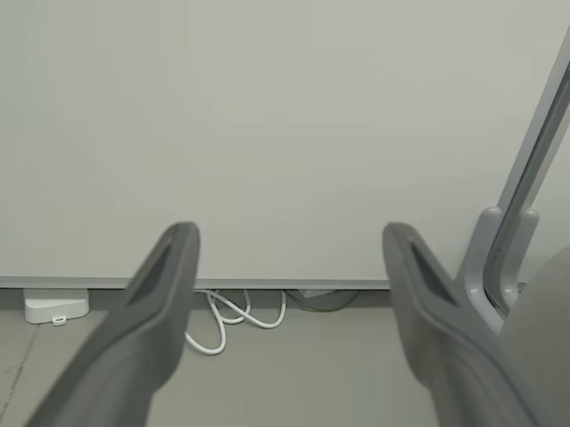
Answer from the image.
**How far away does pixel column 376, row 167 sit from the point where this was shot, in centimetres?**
75.5

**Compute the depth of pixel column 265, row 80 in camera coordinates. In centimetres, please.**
65.6

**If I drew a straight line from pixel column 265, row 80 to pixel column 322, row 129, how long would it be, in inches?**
4.4

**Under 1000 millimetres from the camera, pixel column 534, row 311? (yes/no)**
yes

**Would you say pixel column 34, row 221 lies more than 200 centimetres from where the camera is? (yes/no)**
no

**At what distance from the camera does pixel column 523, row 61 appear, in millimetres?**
707

